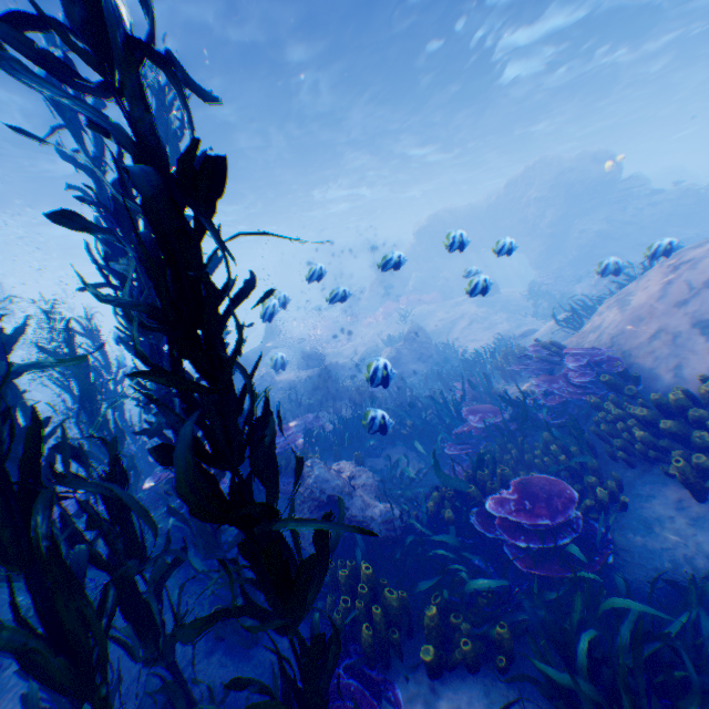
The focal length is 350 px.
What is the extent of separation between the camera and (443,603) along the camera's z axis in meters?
4.21

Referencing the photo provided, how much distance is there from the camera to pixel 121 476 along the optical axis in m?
2.53

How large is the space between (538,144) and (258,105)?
84.3ft

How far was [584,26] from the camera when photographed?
14.8 m

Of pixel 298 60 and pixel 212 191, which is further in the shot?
pixel 298 60

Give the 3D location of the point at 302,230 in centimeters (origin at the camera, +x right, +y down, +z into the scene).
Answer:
(-658, -1577, 4525)

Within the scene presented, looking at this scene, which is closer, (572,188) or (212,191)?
(212,191)

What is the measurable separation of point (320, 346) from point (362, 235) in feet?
122

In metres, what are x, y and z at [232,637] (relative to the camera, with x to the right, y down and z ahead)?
(-1.40, 3.24, 4.06)

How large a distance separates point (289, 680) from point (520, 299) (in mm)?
22074

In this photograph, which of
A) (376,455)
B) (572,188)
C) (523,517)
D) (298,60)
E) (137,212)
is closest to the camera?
(137,212)

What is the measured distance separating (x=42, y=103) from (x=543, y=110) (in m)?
26.3

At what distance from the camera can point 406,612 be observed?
420 centimetres

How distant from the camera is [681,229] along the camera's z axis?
776 inches

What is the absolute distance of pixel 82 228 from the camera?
5.56 feet

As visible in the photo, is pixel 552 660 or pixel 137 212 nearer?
pixel 137 212

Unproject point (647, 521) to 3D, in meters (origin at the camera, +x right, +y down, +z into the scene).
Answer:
(3.91, 2.22, 4.73)

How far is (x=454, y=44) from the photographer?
559 inches

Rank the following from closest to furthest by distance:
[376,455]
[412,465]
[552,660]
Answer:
1. [552,660]
2. [412,465]
3. [376,455]

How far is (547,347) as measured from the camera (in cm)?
829

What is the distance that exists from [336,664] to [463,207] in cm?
2963

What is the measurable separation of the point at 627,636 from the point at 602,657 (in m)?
0.33

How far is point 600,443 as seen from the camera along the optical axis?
6.16m
